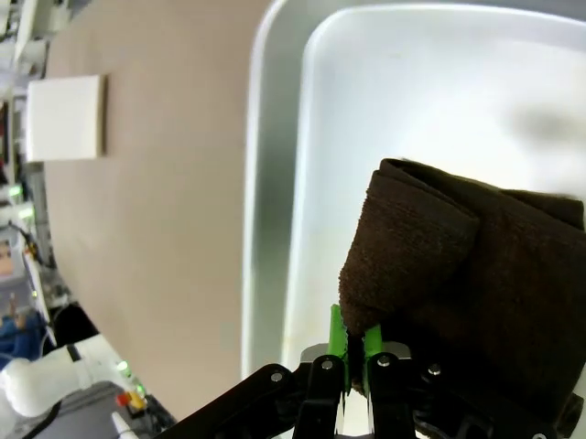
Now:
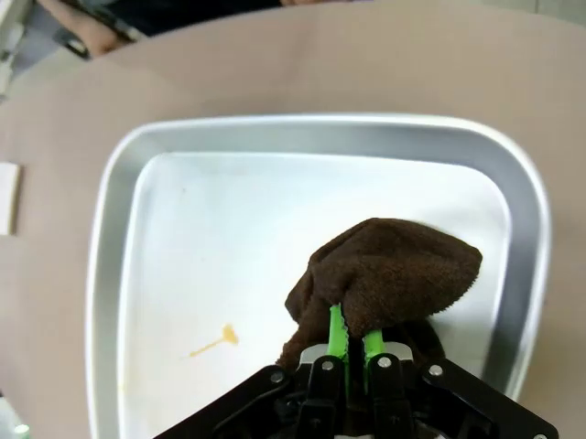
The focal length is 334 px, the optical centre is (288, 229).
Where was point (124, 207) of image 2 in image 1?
[288, 87]
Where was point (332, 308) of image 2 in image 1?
moved
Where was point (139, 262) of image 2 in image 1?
[320, 167]
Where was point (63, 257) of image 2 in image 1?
[181, 171]
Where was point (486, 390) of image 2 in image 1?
on the gripper
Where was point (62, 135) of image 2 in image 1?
[161, 23]
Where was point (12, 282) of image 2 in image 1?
[106, 211]
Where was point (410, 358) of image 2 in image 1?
on the gripper
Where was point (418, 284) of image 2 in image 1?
on the gripper
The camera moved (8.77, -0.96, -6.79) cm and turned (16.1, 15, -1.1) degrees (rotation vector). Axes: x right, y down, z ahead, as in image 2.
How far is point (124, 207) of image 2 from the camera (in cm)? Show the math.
Same point in image 1: (288, 87)
Lens distortion: too large to triangulate
Depth by eye ≈ 24.9 cm
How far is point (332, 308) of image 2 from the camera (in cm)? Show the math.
Same point in image 1: it moved, so can't triangulate
Depth by eye ≈ 12.7 cm
